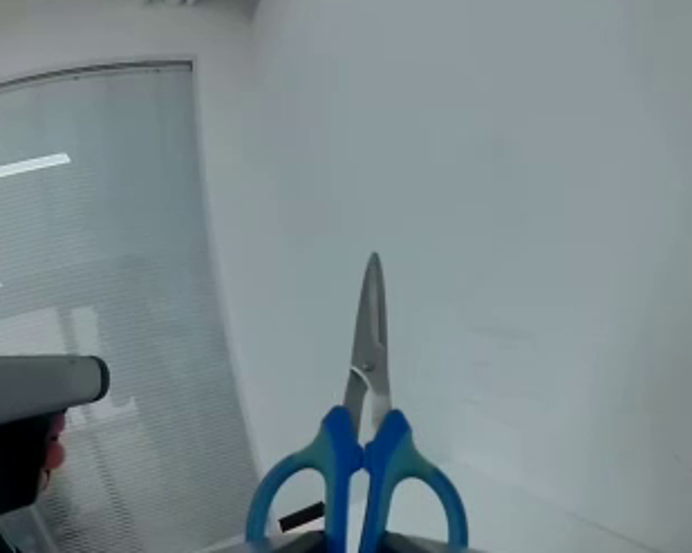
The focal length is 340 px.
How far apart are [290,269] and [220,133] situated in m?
0.705

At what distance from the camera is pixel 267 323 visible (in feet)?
4.702

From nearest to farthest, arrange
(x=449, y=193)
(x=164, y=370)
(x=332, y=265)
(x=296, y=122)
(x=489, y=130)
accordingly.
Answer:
(x=489, y=130), (x=449, y=193), (x=332, y=265), (x=296, y=122), (x=164, y=370)

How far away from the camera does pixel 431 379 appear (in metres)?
0.678

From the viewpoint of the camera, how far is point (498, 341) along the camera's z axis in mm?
524

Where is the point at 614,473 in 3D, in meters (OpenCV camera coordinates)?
(0.371, 0.243, 0.330)

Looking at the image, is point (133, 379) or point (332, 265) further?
point (133, 379)

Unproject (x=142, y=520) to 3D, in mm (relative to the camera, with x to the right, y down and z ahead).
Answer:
(-944, 1028, 1116)

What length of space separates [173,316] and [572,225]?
1364 mm

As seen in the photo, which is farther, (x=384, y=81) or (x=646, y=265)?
(x=384, y=81)

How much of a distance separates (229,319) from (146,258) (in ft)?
1.378

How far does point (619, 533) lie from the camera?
11.93 inches

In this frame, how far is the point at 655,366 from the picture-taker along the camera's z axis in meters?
0.305

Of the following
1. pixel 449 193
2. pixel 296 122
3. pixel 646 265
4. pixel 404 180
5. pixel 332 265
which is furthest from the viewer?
pixel 296 122

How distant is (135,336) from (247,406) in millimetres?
555

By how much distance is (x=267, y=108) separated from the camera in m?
1.370

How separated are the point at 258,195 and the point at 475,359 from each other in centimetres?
118.4

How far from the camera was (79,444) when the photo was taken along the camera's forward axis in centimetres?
106.7

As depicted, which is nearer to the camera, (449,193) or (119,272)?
(449,193)

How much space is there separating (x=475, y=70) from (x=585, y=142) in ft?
0.753

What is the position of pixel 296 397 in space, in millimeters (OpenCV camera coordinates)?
(-221, 521, 1405)

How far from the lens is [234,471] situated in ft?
4.339

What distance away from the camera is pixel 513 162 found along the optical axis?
480mm
